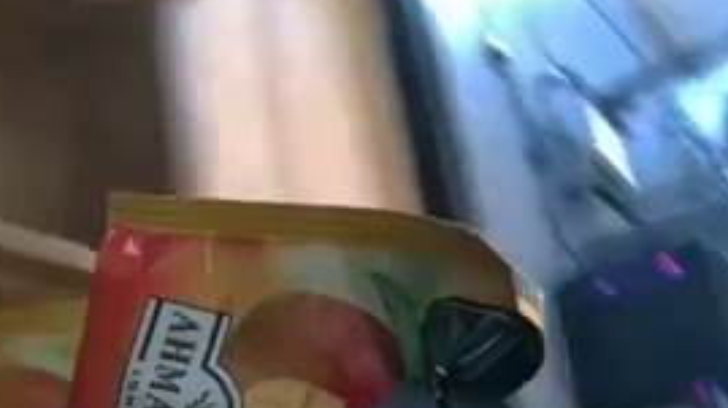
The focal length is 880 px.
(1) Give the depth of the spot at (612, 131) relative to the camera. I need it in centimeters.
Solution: Depth: 339.2cm.
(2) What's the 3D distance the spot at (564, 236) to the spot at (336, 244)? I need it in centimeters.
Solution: Best guess: 299.7cm.
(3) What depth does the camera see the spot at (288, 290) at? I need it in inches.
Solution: Depth: 5.0in.
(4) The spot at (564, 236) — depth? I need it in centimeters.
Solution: Depth: 304.1cm.
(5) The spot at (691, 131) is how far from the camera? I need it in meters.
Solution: That's 3.346m.
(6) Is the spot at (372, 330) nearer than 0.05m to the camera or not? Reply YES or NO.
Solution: NO
